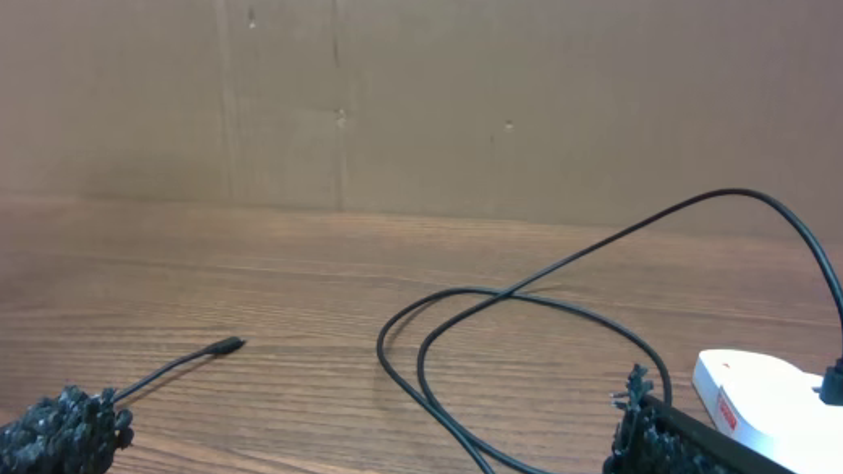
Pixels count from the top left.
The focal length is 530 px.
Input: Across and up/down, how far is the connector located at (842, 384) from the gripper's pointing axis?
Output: right: 9.3 inches; down: 4.3 inches
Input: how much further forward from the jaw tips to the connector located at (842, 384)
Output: 5.3 inches
